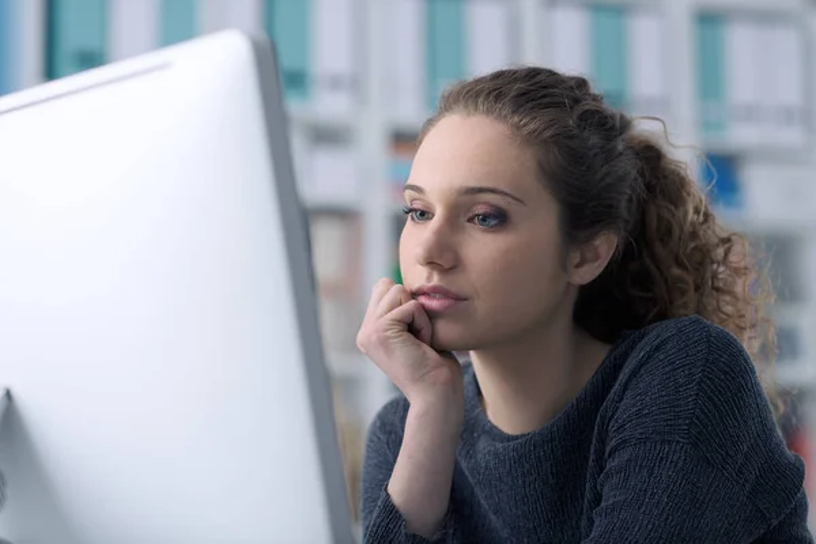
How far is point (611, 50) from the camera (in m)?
2.723
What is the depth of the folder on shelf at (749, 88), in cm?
281.1
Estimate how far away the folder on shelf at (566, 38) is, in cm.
270.3
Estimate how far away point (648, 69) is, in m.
2.746
